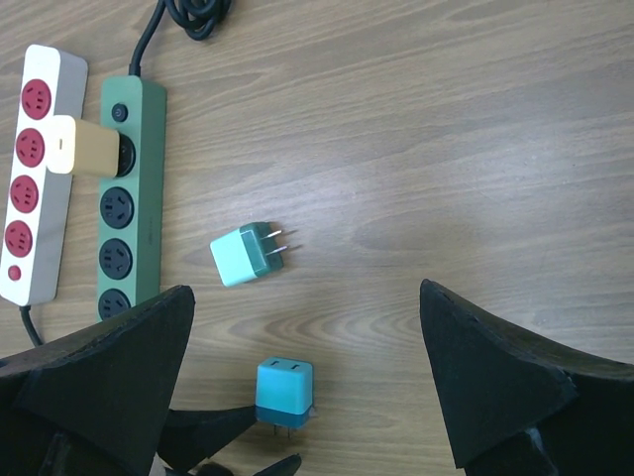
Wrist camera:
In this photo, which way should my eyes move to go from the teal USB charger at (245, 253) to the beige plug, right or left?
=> left
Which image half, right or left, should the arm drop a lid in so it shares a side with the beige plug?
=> left
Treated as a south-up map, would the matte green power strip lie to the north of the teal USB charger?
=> no
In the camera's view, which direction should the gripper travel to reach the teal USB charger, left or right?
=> left
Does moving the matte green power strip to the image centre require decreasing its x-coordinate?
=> no
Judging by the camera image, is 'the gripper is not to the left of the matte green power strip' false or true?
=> true
